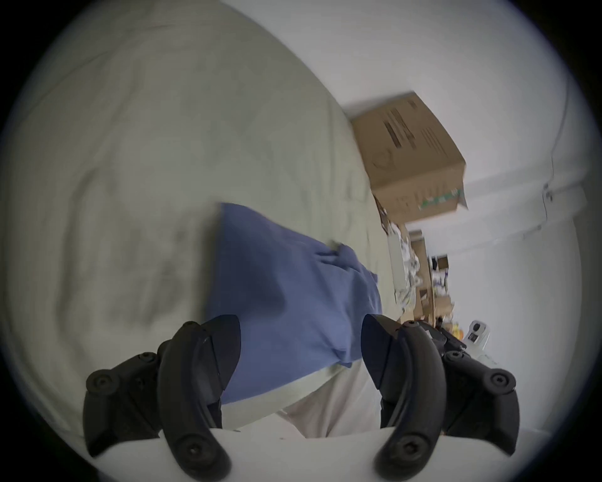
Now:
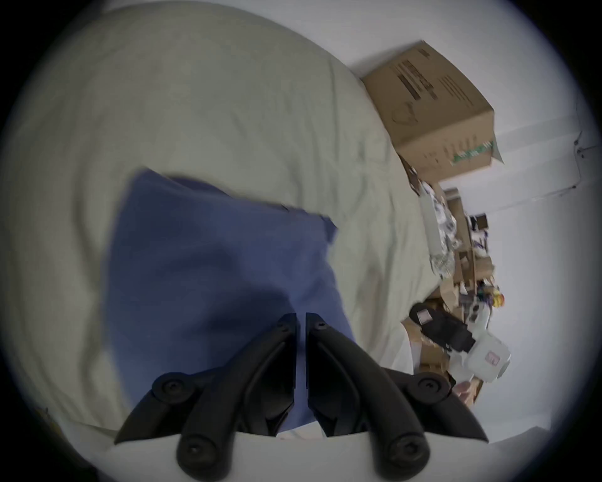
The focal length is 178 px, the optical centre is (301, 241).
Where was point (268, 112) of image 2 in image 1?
[289, 145]
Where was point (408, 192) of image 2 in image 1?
[380, 230]
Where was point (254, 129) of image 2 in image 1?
[279, 159]
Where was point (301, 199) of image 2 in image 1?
[310, 230]
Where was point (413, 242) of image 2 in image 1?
[381, 274]
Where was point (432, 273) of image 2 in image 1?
[396, 306]
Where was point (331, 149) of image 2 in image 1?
[329, 187]
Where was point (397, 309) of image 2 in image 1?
hidden
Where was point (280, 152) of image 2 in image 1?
[296, 184]
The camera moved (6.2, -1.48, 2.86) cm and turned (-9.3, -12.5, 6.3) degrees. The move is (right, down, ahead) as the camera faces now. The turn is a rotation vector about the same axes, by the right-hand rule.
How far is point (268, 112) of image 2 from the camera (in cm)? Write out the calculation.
Same point in image 1: (289, 145)
Lens distortion: too large to triangulate
Estimated depth: about 21.1 cm
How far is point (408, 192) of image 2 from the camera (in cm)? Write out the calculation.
Same point in image 1: (380, 230)
Lens distortion: too large to triangulate
Estimated depth: about 57.1 cm
